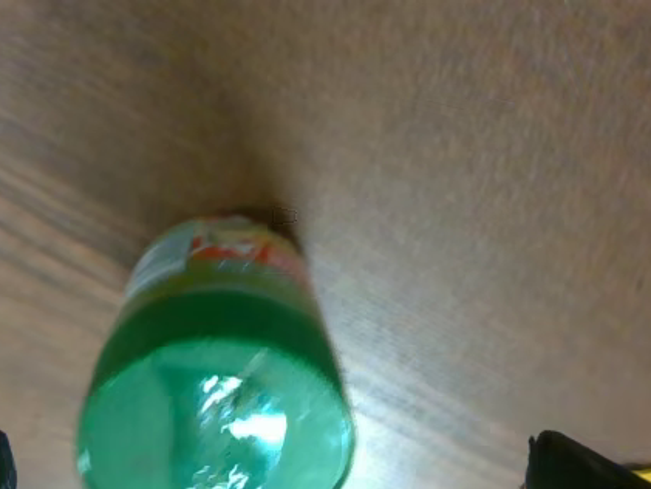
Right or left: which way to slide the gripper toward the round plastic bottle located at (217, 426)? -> left
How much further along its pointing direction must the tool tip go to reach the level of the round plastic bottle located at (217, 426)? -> approx. 18 millimetres
